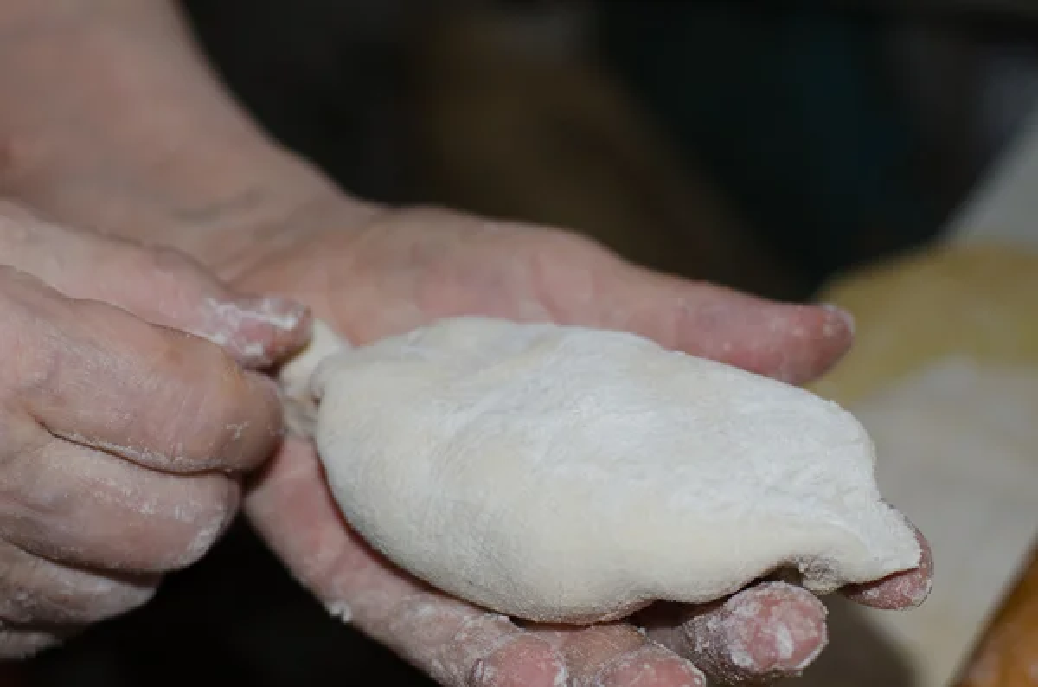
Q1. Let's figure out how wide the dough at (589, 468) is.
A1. 5.9 cm.

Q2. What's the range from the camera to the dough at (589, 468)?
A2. 36.2 cm.

